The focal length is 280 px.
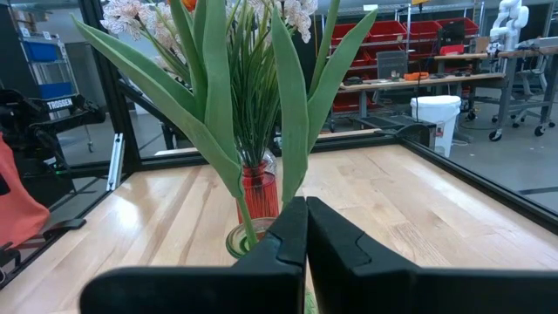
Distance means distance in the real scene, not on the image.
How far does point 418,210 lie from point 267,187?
10.47 inches

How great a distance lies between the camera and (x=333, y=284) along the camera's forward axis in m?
0.069

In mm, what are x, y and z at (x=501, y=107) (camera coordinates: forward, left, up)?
(3136, -2479, 570)

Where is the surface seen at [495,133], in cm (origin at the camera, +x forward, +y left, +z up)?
(318.2, -244.4, 29.0)

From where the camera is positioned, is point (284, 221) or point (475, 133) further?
point (475, 133)

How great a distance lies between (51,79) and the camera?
3.510m

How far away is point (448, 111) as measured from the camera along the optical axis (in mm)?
2562

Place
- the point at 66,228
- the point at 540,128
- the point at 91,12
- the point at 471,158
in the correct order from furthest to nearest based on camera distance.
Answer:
the point at 540,128 → the point at 471,158 → the point at 91,12 → the point at 66,228

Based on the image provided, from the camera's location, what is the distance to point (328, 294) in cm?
7.3

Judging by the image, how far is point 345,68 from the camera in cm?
14.6

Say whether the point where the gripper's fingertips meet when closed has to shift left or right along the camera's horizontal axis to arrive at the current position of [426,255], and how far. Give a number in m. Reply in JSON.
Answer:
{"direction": "right", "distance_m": 0.172}

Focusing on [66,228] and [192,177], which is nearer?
[66,228]

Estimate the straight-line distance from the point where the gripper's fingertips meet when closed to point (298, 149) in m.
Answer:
0.050

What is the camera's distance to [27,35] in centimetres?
322.1

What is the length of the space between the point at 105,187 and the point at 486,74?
374.1 cm

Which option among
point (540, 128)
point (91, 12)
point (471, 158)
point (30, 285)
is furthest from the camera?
point (540, 128)

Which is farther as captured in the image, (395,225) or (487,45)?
(487,45)

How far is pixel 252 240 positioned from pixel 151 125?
14.927ft

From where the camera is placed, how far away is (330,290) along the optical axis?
7.2 cm

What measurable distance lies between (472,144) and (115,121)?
138.06 inches

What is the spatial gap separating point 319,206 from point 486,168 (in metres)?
3.028

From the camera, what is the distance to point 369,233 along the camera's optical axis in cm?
40.5

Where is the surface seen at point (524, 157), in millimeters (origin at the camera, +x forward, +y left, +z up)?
(2667, -2325, 10)

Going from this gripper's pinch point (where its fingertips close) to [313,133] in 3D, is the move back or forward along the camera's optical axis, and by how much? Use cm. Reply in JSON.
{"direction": "forward", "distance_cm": 4.2}

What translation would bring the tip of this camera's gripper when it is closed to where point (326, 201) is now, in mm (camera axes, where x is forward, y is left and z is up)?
(395, -71, -57)

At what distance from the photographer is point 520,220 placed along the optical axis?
39.8cm

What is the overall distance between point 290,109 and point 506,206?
0.462 metres
